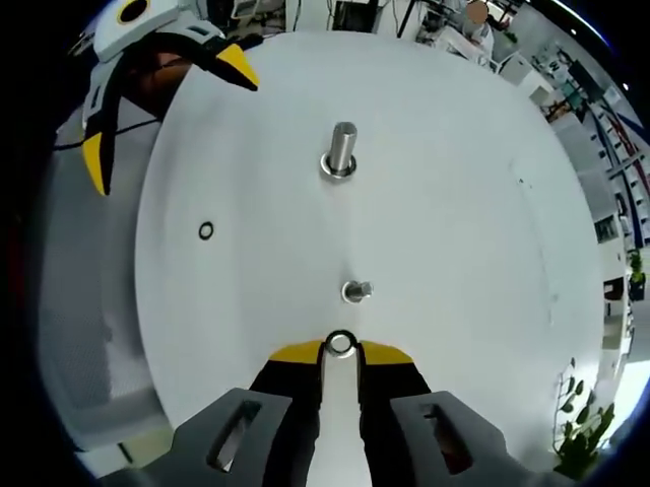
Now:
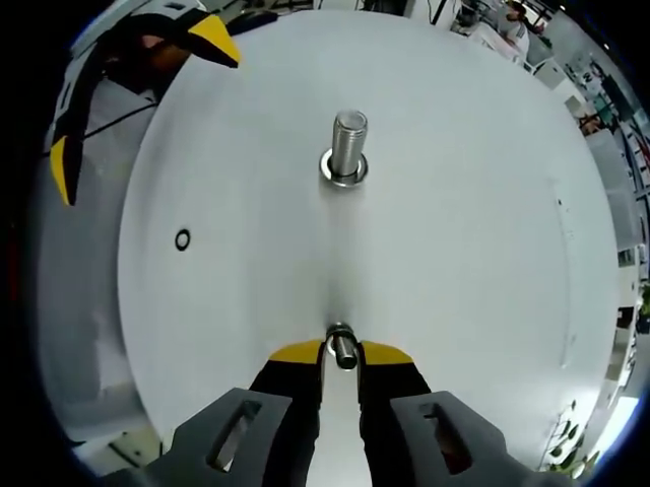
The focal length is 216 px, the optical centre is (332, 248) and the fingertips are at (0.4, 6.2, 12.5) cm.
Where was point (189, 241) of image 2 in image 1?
[212, 232]
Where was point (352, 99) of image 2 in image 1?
[340, 111]
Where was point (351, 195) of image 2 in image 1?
[345, 186]
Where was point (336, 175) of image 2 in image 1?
[333, 170]
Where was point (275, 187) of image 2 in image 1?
[284, 183]
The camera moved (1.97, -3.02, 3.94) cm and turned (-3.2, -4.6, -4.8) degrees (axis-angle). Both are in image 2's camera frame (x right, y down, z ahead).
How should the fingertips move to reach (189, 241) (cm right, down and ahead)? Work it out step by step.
Same point in image 1: (212, 232)
Lens distortion: too large to triangulate
Depth: about 15.3 cm
Right of the camera: about -12.1 cm
Down from the camera: about -0.6 cm
Offset = (right, down, depth) - fingertips = (-12.1, -0.6, 15.3) - (0.4, 6.2, 12.5) = (-12.5, -6.8, 2.8) cm
Would the fingertips close on that exact spot? no
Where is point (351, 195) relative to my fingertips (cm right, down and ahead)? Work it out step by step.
Same point in image 1: (345, 186)
Lens distortion: small
Corrected for the turn = (345, 186) rotated by (3.2, 4.6, 4.8) degrees = (369, 174)
Shift in y = 174 - 195 = -21 px
Pixels from centre = 174 - 248 = -74 px
Depth = (focal length * move down - pixels from centre * move ahead) / shift = (216 * (-3.02) - (-74) * 3.94) / (-21) = (-652.32 - (-291.56)) / (-21) = -360.76 / (-21) = 17.2 cm
Right of the camera = (x - centre x) * depth / focal length = (351 - 332) * 17.2 / 216 = 1.5 cm
Down from the camera = (y - centre y) * depth / focal length = (195 - 248) * 17.2 / 216 = -4.2 cm
Offset = (right, down, depth) - fingertips = (1.5, -4.2, 17.2) - (0.4, 6.2, 12.5) = (1.1, -10.4, 4.7) cm
Would the fingertips close on that exact spot? no
